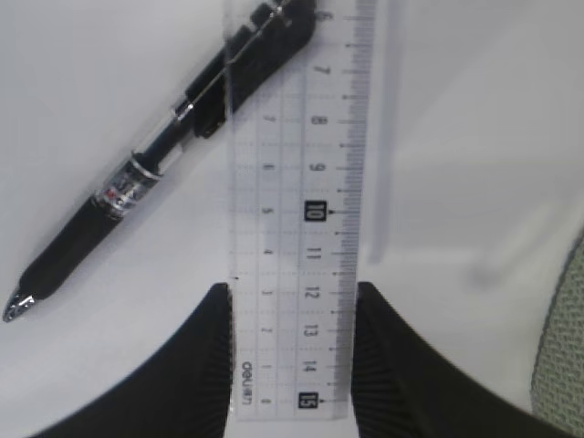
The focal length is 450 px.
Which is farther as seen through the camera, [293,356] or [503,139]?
[503,139]

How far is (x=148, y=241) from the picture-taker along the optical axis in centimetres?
14.9

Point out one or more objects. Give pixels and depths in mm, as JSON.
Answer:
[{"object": "ruler", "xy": [292, 211], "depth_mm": 100}]

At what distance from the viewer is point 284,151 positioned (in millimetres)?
96

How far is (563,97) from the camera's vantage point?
147 mm

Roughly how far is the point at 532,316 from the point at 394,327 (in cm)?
11.7

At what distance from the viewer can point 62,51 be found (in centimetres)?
12.4

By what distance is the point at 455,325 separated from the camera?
0.178 m

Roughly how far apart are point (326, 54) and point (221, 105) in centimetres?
4.5

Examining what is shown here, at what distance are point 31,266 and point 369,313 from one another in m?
0.108

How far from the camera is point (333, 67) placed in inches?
3.69

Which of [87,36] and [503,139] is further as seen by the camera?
[503,139]

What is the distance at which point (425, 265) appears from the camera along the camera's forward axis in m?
0.166

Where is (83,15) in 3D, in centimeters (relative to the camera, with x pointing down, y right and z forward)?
(-5.0, -5.6, 12.1)

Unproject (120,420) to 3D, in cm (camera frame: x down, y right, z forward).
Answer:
(3.0, -2.4, 6.2)

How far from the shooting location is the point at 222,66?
12.5cm

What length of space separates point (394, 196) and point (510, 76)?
52 mm

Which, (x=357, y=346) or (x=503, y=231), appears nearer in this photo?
(x=357, y=346)
